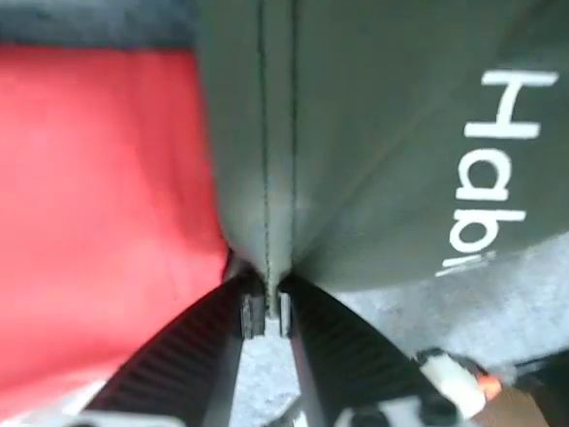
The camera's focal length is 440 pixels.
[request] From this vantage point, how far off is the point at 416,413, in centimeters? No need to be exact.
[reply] 8 cm
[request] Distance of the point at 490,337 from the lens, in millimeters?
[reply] 252 mm
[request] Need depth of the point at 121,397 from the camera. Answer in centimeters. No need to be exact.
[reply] 8 cm
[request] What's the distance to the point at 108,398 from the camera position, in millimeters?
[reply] 83 mm
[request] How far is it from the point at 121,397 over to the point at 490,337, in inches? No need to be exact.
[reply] 9 in
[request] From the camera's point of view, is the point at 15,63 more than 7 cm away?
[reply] Yes
